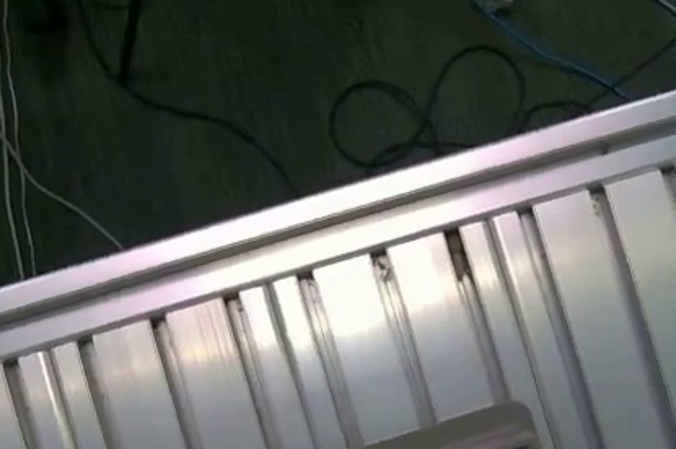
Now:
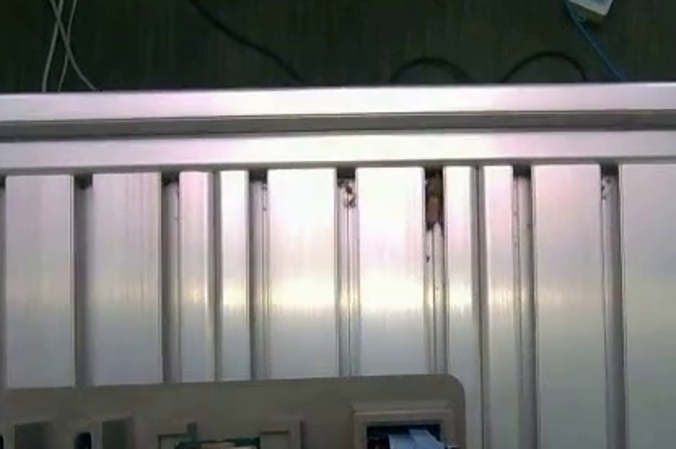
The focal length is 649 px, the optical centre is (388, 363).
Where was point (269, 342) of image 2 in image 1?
[354, 413]
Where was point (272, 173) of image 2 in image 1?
[317, 271]
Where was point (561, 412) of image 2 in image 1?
[613, 403]
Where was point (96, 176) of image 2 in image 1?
[169, 314]
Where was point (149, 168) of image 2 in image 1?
[211, 296]
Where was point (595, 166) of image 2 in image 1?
[584, 191]
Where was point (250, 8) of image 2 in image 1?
[181, 82]
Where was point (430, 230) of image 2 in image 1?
[461, 281]
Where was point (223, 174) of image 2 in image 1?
[276, 283]
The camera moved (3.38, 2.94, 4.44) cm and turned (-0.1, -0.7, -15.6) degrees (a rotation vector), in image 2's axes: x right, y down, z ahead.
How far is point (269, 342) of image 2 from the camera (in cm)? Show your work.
In image 1: (354, 413)
Lens distortion: small
Corrected for the turn = (354, 413) rotated by (0.1, 0.7, 15.6) degrees = (350, 402)
Shift in x = 350 - 269 = 81 px
Pixels from centre = 350 - 388 = -38 px
Depth = (focal length * move right - pixels from centre * move ahead) / shift = (649 * 3.38 - (-38) * 4.44) / 81 = (2193.62 - (-168.72)) / 81 = 2362.34 / 81 = 29.2 cm
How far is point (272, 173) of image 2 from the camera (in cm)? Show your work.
In image 1: (317, 271)
Lens distortion: small
Corrected for the turn = (317, 271) rotated by (0.1, 0.7, 15.6) degrees = (352, 255)
Shift in y = 255 - 173 = 82 px
Pixels from centre = 255 - 363 = -108 px
Depth = (focal length * move down - pixels from centre * move ahead) / shift = (649 * 2.94 - (-108) * 4.44) / 82 = (1908.06 - (-479.52)) / 82 = 2387.58 / 82 = 29.1 cm
